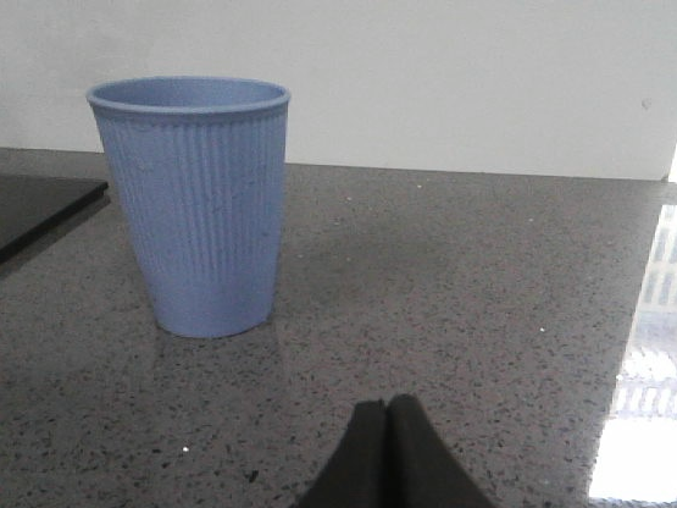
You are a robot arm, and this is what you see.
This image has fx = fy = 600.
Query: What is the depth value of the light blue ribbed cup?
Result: Approximately 0.241 m.
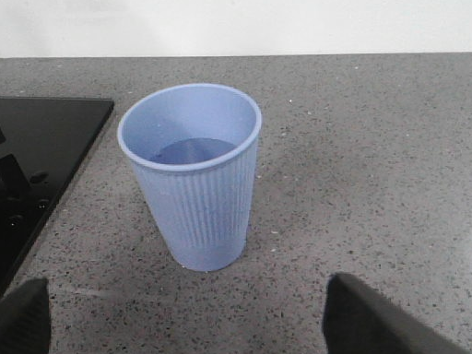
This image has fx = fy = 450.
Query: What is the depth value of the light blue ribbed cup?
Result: Approximately 0.227 m.
